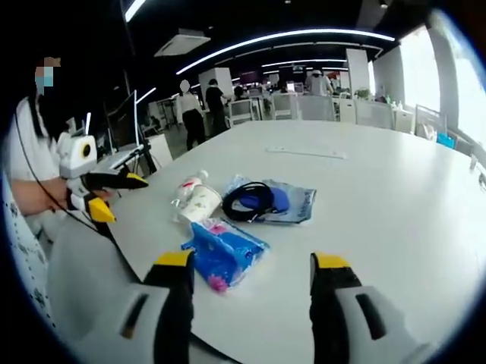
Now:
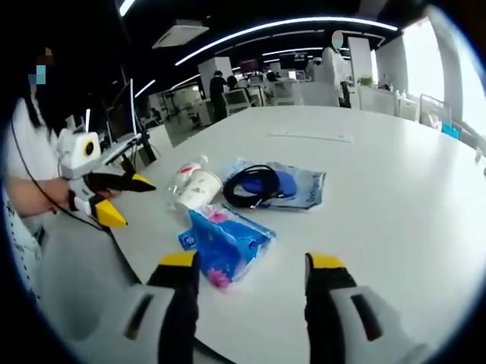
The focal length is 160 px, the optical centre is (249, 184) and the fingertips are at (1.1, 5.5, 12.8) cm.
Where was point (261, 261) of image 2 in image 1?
[256, 269]
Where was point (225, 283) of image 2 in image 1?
[224, 287]
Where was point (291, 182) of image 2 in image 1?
[285, 198]
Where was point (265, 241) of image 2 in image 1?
[259, 251]
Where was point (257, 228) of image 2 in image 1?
[252, 240]
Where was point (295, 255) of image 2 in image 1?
[286, 264]
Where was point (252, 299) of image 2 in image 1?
[249, 302]
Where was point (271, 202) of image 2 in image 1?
[266, 217]
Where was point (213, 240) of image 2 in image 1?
[213, 250]
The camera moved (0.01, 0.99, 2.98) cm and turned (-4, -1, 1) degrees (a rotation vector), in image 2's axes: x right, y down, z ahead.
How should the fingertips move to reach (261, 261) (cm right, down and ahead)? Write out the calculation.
In image 1: (256, 269)
Lens distortion: small
Without the rotation = (256, 269) rotated by (4, 1, -1) degrees = (260, 255)
Parallax in y = 255 − 261 = -6 px, too small to triangulate
Estimated depth ≈ 19.8 cm
Right of the camera ≈ 1.6 cm
Down from the camera ≈ 10.5 cm
From the fingertips = (right, down, depth) − fingertips = (1.6, 10.5, 19.8) − (1.1, 5.5, 12.8) = (0.5, 5.0, 7.0) cm
If I closed now, would that point be between the fingertips? no
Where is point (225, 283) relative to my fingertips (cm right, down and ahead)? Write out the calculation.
In image 1: (224, 287)
Lens distortion: too large to triangulate
Estimated depth ≈ 16.1 cm
Right of the camera ≈ -2.8 cm
Down from the camera ≈ 11.7 cm
From the fingertips = (right, down, depth) − fingertips = (-2.8, 11.7, 16.1) − (1.1, 5.5, 12.8) = (-3.9, 6.2, 3.3) cm
If I closed now, would that point be between the fingertips? no
